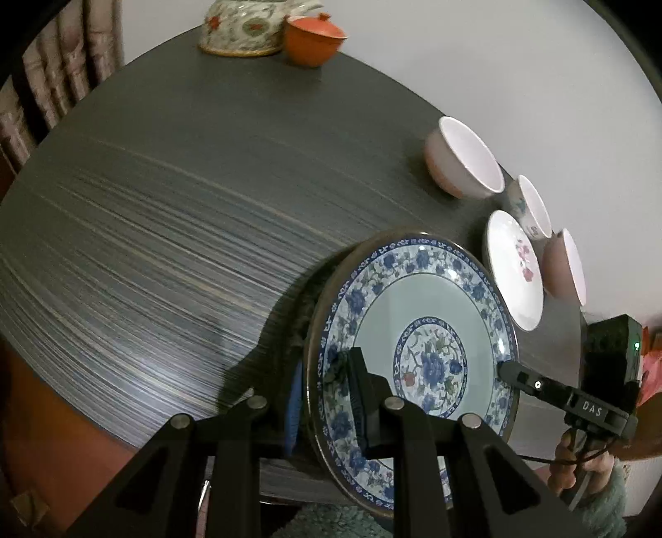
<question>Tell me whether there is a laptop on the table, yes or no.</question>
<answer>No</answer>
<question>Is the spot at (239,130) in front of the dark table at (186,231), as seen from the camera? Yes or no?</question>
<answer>No.</answer>
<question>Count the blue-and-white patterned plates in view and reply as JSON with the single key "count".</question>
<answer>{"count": 1}</answer>
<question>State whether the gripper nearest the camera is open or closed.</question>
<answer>Open</answer>
